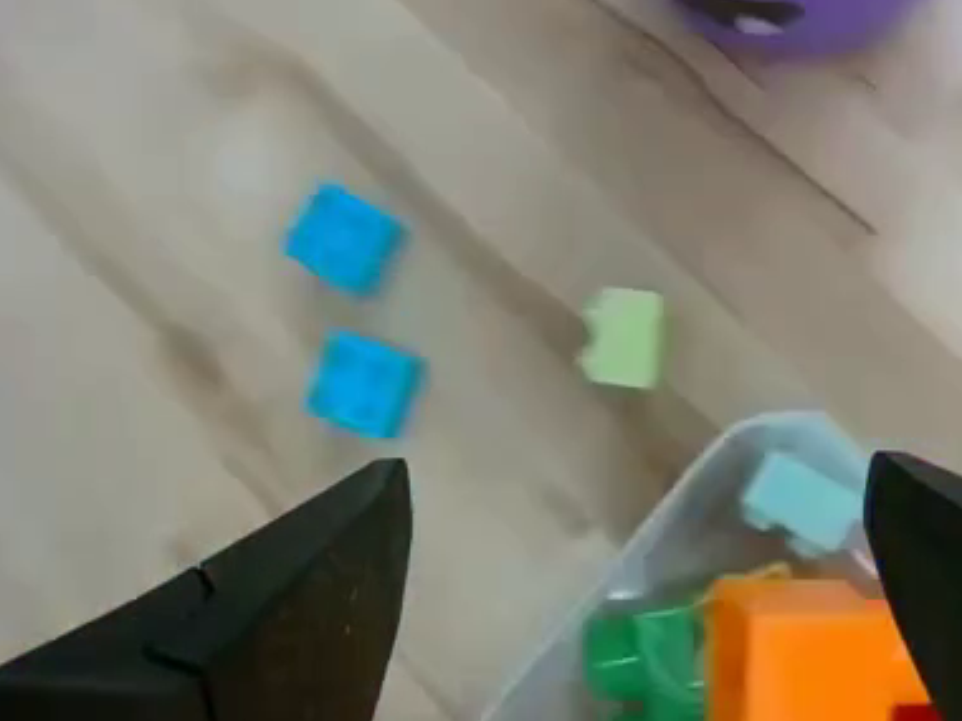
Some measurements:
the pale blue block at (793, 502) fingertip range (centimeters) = 15.4
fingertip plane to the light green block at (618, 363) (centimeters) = 15.6
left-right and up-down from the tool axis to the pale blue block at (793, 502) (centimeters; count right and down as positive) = [5.5, 7.1]
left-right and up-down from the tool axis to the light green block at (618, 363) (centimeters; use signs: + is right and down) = [0.2, 3.7]
